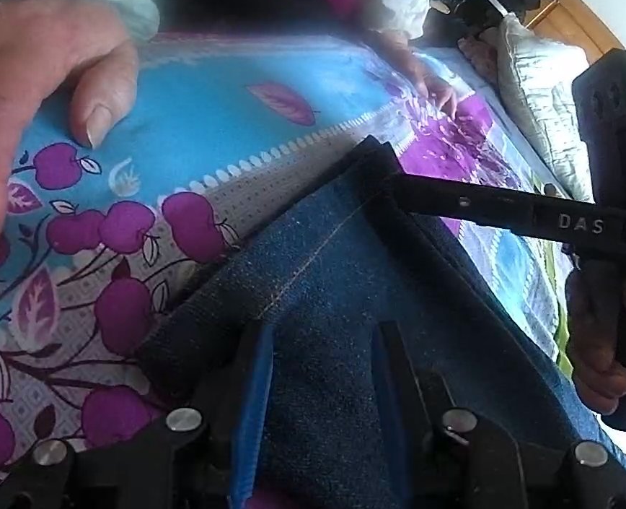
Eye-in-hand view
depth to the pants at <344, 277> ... 16.1 cm
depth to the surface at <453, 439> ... 7.5 cm
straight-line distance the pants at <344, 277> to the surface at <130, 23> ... 14.3 cm
